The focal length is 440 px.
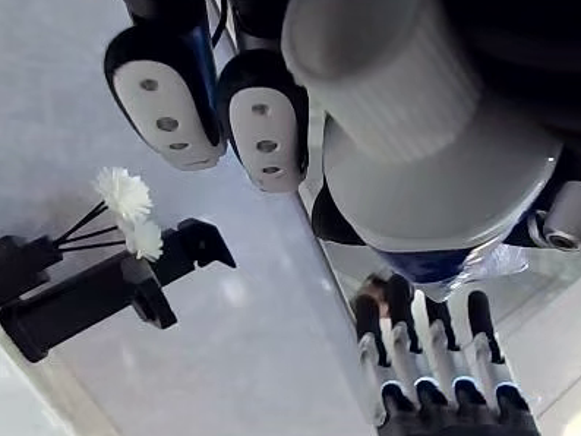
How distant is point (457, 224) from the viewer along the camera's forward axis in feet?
0.22

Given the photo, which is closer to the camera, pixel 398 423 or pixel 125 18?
pixel 398 423

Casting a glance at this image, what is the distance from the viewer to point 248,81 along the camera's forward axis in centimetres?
9.4

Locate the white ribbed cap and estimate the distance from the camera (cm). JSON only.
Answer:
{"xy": [381, 49], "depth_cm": 5.1}

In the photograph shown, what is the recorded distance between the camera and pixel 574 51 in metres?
0.05

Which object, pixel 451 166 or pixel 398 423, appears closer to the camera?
pixel 451 166

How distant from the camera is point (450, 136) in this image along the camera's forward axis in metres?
0.06

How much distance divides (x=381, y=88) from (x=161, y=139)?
0.230 ft

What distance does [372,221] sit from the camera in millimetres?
75

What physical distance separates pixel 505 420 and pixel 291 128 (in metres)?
0.17

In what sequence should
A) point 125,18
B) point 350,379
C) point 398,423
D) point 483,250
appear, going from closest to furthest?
point 483,250, point 398,423, point 125,18, point 350,379

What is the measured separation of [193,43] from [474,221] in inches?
2.54

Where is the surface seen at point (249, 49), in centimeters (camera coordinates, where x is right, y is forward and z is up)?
(-0.9, 10.2, 3.8)

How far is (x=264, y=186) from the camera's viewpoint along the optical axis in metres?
0.13

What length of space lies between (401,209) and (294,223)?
44.1 cm

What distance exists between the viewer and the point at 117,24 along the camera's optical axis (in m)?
0.42

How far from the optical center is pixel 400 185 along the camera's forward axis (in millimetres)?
71

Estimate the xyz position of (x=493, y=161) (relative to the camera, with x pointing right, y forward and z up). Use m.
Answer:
(0.031, 0.063, 0.009)
